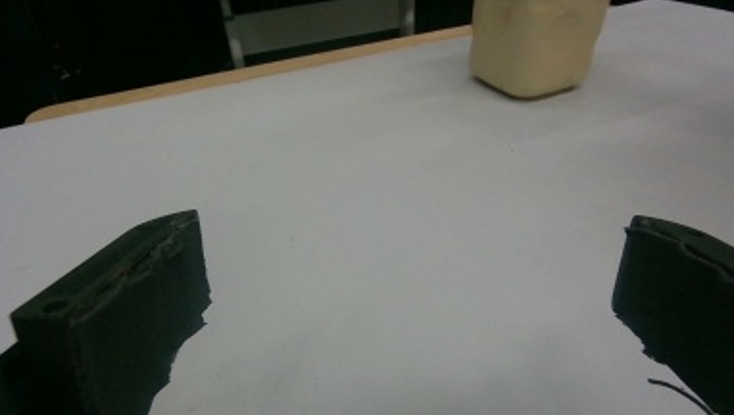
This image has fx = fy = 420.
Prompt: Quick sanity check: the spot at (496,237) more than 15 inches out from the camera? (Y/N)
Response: N.

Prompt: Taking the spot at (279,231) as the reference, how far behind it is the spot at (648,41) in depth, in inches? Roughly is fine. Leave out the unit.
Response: 9

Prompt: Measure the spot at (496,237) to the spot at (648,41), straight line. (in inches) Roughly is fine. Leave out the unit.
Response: 15

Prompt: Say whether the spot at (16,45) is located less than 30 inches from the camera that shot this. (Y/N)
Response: N.

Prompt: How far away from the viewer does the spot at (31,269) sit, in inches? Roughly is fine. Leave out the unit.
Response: 9

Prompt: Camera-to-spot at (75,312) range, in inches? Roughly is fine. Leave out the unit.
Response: 2

